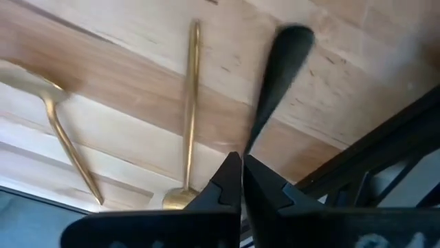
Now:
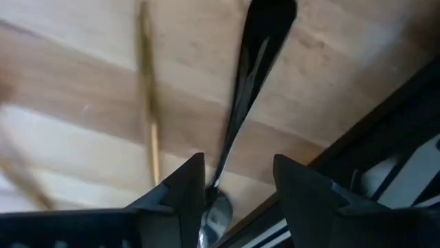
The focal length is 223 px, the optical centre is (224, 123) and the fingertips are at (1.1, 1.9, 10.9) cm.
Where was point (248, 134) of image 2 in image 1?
[271, 133]
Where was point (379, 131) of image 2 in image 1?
[391, 140]
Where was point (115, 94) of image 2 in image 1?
[163, 92]
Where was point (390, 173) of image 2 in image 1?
[397, 177]
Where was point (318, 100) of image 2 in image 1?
[337, 107]
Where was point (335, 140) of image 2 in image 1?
[351, 145]
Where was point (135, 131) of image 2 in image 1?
[176, 123]
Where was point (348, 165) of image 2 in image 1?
[360, 167]
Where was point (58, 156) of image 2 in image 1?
[109, 139]
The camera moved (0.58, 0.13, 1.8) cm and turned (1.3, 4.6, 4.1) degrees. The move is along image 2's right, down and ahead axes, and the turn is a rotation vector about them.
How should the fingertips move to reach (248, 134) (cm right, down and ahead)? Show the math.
Match in image 1: (271, 133)
Lens distortion: small
Corrected for the turn = (271, 133) rotated by (-1.3, -4.6, -4.1) degrees = (253, 135)
Shift in x = 253 - 248 = 5 px, too small to triangulate
Estimated depth ≈ 11.6 cm
Right of the camera = (x - centre x) × depth / focal length = (248 - 224) × 11.6 / 223 = 1.2 cm
Down from the camera = (y - centre y) × depth / focal length = (134 - 123) × 11.6 / 223 = 0.6 cm
From the fingertips = (right, down, depth) - fingertips = (1.2, 0.6, 11.6) - (1.1, 1.9, 10.9) = (0.1, -1.3, 0.7) cm
Is that point where the fingertips would close? maybe
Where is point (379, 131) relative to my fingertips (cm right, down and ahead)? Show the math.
Match in image 1: (391, 140)
Lens distortion: small
Corrected for the turn = (391, 140) rotated by (-1.3, -4.6, -4.1) degrees = (366, 133)
Shift in x = 366 - 379 = -13 px
Pixels from centre = 366 - 224 = 142 px
Depth = (focal length × move right - pixels from centre × move ahead) / shift = (223 × 0.58 - 142 × 1.8) / (-13) = (129.34 - 255.6) / (-13) = -126.26 / (-13) = 9.7 cm
Right of the camera = (x - centre x) × depth / focal length = (379 - 224) × 9.7 / 223 = 6.7 cm
Down from the camera = (y - centre y) × depth / focal length = (131 - 123) × 9.7 / 223 = 0.3 cm
From the fingertips = (right, down, depth) - fingertips = (6.7, 0.3, 9.7) - (1.1, 1.9, 10.9) = (5.6, -1.6, -1.2) cm
Is that point where the fingertips would close? no
